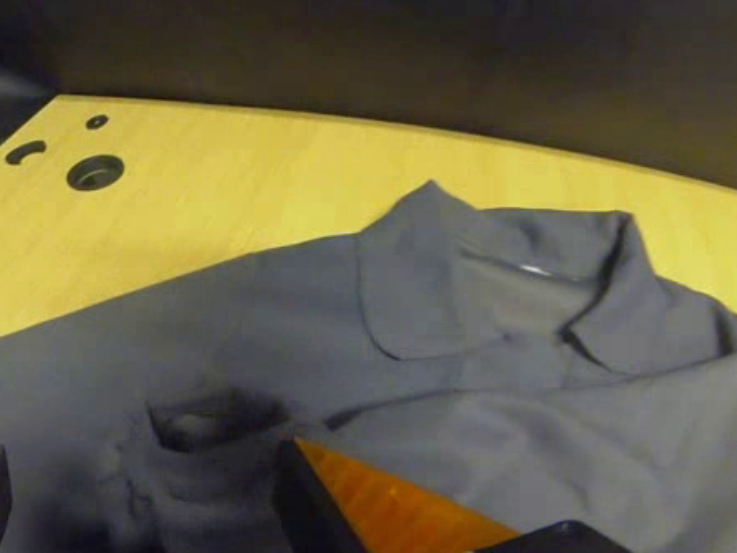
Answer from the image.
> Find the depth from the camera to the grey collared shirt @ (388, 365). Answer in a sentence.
I'd estimate 11.6 inches.
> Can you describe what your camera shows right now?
A grey collared garment is spread over a light wood-look table, with orange and black gripper parts at the bottom of the view.
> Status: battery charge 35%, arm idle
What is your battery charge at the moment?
My battery charge is 35%.
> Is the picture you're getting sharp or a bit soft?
It's a bit soft, with fine details smeared.
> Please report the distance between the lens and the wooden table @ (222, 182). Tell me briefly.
Somewhere near 16.3 inches.
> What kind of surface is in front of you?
It's a yellowish, wood-look tabletop with a few dark holes or fittings near one corner.
